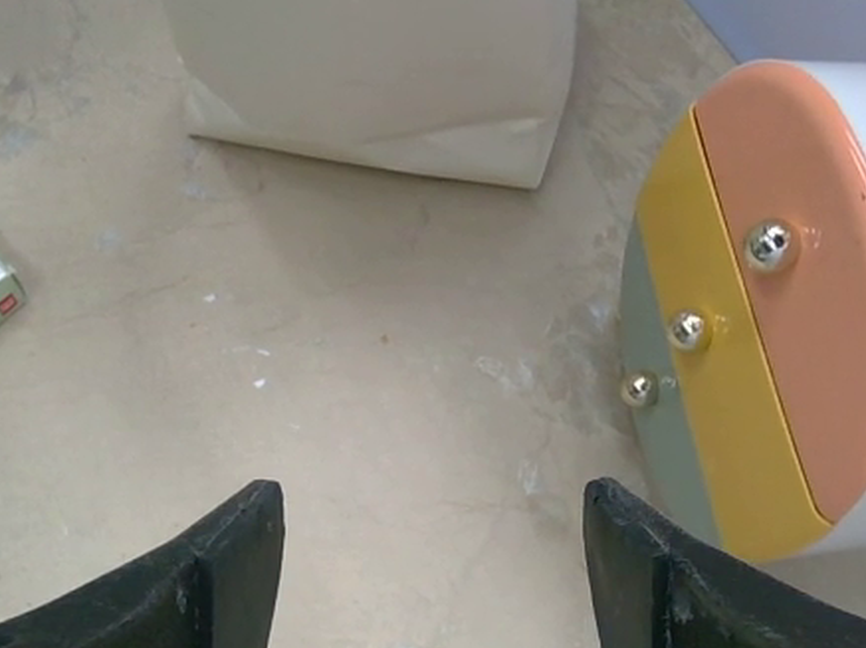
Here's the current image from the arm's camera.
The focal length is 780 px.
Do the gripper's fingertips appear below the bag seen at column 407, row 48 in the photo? Yes
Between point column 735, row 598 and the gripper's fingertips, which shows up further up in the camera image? The gripper's fingertips
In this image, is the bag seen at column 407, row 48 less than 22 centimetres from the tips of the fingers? No
